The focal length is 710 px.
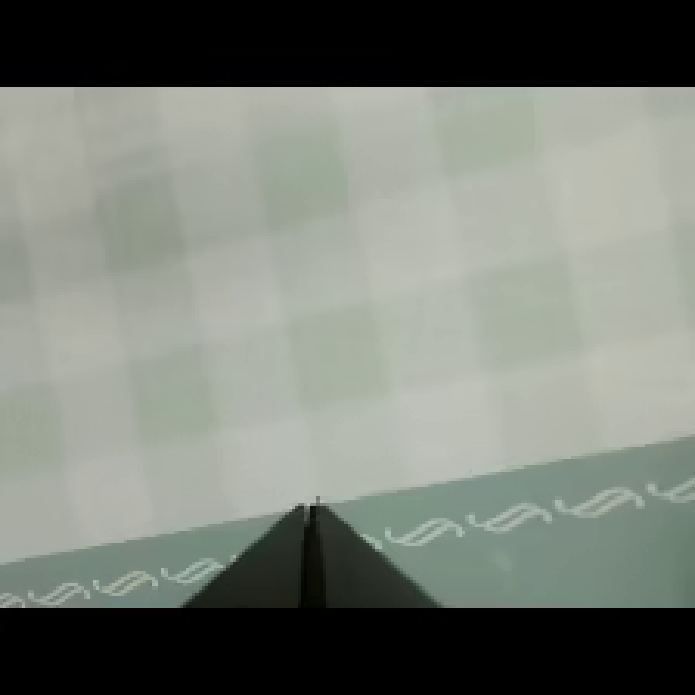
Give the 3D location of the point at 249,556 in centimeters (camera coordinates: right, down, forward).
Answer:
(-1.1, 3.8, 15.6)

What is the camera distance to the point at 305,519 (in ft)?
0.598

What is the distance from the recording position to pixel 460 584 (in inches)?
11.95

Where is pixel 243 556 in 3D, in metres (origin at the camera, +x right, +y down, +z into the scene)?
(-0.013, 0.038, 0.157)

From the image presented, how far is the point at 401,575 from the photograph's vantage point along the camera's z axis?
0.147 metres

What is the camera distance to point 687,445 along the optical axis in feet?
0.925

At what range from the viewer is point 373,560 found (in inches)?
6.05

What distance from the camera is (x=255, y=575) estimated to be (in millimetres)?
144

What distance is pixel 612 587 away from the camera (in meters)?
0.289

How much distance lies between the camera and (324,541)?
0.546 ft

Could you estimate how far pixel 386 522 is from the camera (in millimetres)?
310
